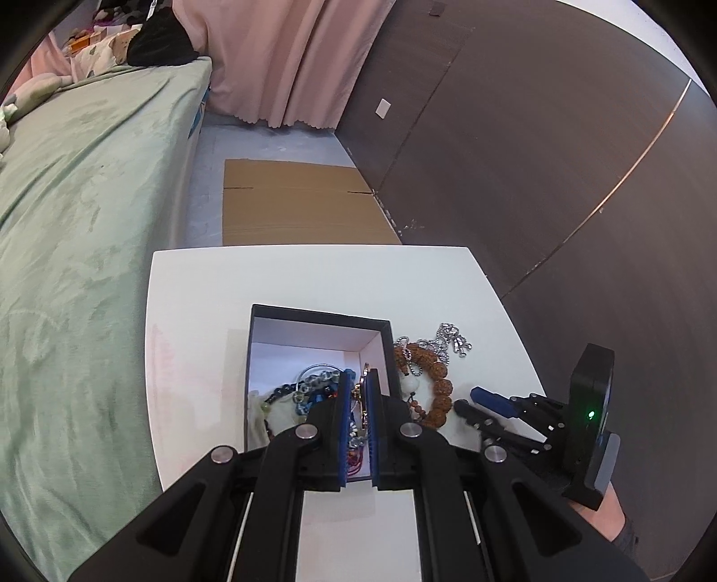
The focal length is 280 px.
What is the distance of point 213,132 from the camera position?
1141 millimetres

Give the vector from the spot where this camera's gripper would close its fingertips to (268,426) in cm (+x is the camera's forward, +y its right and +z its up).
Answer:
(5.1, -6.6, -5.4)

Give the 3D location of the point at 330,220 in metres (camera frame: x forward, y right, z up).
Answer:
(1.038, -0.111, 0.335)

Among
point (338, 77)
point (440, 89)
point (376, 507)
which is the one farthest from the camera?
point (338, 77)

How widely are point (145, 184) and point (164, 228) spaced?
82 millimetres

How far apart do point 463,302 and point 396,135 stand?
1019mm

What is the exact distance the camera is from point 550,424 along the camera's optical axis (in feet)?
0.630

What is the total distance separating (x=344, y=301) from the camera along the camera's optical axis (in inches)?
11.11

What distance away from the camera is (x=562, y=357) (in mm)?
569

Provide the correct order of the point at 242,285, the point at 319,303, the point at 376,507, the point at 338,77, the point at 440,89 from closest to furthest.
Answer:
1. the point at 376,507
2. the point at 242,285
3. the point at 319,303
4. the point at 440,89
5. the point at 338,77

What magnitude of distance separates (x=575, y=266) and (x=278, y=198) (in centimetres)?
104.9

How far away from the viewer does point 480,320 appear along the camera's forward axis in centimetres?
34.6

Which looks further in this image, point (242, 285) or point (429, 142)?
point (429, 142)

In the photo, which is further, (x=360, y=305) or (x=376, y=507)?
(x=360, y=305)

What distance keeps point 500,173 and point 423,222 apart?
0.379m

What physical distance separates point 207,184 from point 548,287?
1246mm

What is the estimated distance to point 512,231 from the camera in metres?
0.673

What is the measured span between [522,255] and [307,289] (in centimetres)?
64.8

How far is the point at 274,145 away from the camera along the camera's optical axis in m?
1.243

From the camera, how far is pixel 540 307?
2.052 feet

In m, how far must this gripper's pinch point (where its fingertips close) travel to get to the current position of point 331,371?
0.107

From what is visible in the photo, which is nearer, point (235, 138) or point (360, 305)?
point (360, 305)

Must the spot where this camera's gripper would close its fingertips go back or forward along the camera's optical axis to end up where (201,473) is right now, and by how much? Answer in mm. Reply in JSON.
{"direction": "back", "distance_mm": 78}

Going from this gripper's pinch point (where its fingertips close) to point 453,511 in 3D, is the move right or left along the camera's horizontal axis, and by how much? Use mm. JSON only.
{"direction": "right", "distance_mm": 21}

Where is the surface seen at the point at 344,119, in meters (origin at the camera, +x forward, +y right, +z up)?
(1.398, -0.085, 1.145)

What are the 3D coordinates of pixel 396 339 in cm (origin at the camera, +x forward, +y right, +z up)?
(28.1, 4.0, -3.4)

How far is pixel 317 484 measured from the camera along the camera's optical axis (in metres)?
0.063
